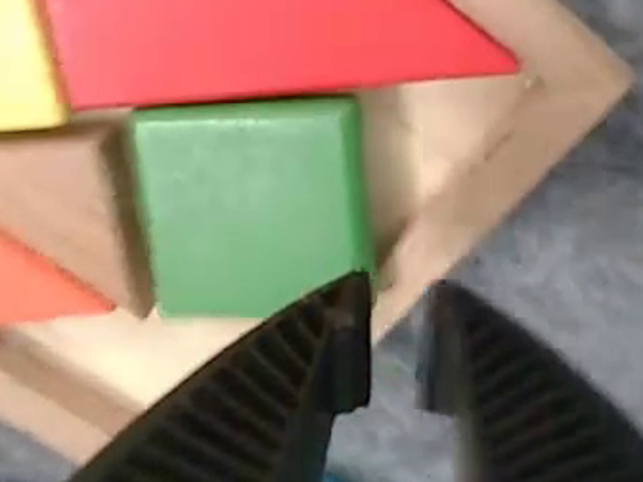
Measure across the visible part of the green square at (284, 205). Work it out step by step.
Real span: about 3.8 cm
Edges: (140, 219), (367, 198)
Apparent span = sqrt((367 - 140)^2 + (219 - 198)^2) = 228 px
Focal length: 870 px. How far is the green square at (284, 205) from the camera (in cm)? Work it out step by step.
Depth = focal length * real span / apparent span = 870 * 3.8 / 228 = 14.5 cm
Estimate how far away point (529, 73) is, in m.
0.139
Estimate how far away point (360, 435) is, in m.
0.176
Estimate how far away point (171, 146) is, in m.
0.138
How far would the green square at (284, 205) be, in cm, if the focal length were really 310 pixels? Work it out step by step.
Depth = focal length * real span / apparent span = 310 * 3.8 / 228 = 5.2 cm
